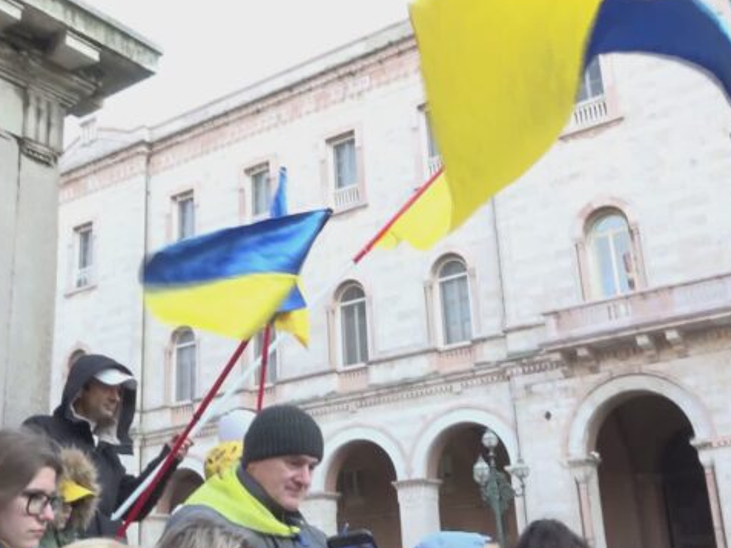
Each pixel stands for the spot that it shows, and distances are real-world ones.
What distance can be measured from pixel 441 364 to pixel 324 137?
692 centimetres

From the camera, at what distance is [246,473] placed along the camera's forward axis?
288 centimetres

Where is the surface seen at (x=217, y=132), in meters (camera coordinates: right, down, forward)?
(-4.22, -4.02, 25.28)

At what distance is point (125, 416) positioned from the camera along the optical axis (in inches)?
161

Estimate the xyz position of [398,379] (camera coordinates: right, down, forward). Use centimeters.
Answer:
(75, 242, 2032)

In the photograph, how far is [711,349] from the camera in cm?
1669

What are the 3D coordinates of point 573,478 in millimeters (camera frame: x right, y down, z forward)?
(4060, 3990, 17477)

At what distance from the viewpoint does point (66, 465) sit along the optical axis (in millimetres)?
2881

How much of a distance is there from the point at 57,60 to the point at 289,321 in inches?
73.6

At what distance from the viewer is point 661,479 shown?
20.4 meters

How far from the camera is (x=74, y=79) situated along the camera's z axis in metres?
4.85

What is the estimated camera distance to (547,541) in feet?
12.2

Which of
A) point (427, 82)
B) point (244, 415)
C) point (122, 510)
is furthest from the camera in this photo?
point (244, 415)

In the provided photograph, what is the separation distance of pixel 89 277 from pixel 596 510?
55.3 ft

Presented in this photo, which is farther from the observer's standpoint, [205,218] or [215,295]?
[205,218]

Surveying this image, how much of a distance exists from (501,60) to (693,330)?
49.8ft

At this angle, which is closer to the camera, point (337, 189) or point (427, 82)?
point (427, 82)

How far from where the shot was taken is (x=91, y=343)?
26235 millimetres

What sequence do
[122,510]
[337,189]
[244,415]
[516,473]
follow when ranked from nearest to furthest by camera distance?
[122,510] < [244,415] < [516,473] < [337,189]

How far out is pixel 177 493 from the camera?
2607cm

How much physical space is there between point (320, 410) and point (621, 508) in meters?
7.21

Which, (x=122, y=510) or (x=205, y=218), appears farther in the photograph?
(x=205, y=218)

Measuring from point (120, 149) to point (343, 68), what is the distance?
8303mm
